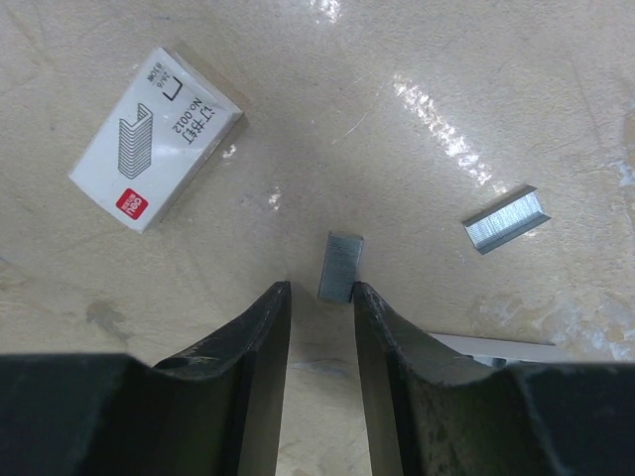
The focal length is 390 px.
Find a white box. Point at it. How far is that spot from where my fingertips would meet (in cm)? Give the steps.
Where the fingertips would meet: pixel (321, 291), depth ≈ 14.9 cm
White box: pixel (171, 118), depth ≈ 12.2 cm
Forward = object depth − fingertip depth = 12.2 − 14.9 = -2.7 cm
Right of the fingertips ≈ -4.7 cm
Down from the fingertips ≈ -5.7 cm
Total distance = √(forward² + right² + down²) = √((-2.7)² + (-4.7)² + (-5.7)²) = 7.9 cm
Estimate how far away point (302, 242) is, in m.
0.148
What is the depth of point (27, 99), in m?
0.137
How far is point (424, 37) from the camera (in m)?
0.125
